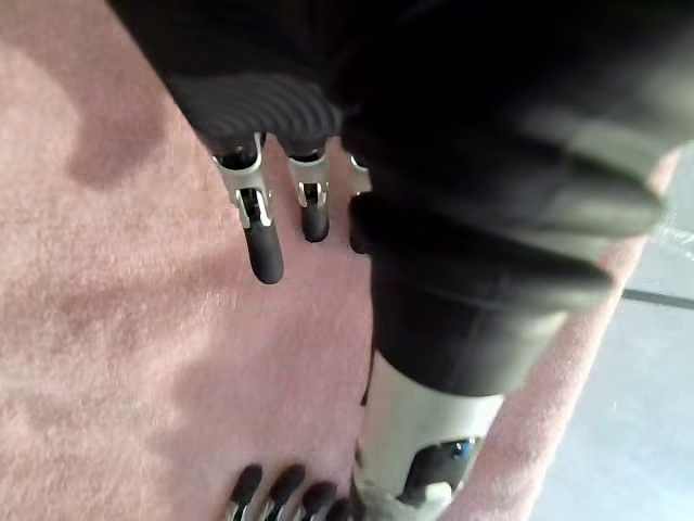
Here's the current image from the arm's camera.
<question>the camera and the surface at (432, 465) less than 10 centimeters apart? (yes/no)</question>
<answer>Yes.</answer>
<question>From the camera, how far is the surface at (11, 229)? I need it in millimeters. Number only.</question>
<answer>155</answer>
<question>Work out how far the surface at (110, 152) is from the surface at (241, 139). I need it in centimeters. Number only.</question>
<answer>10.8</answer>
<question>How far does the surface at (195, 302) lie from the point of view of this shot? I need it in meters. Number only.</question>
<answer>0.187</answer>
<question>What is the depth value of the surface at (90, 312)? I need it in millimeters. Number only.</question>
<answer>171</answer>
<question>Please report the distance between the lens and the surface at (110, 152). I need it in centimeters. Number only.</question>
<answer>15.5</answer>
